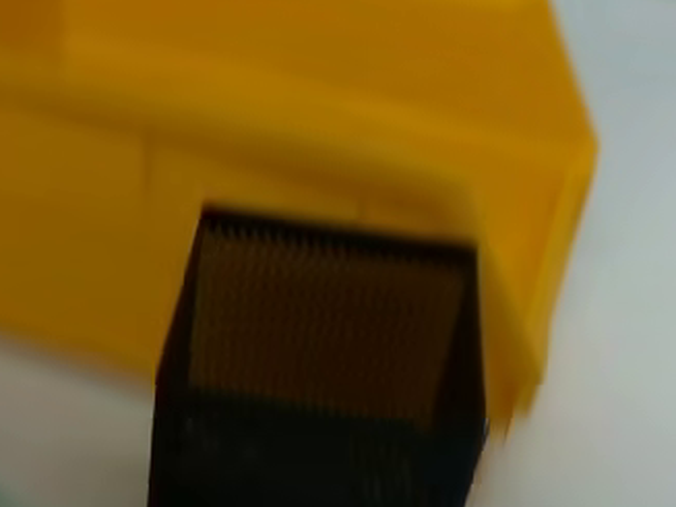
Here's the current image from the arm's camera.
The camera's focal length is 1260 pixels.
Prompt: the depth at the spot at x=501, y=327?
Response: Around 35.4 centimetres.

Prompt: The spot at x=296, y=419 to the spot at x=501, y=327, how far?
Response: About 10.0 centimetres.

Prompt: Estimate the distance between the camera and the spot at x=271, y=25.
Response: Maybe 46.7 centimetres.

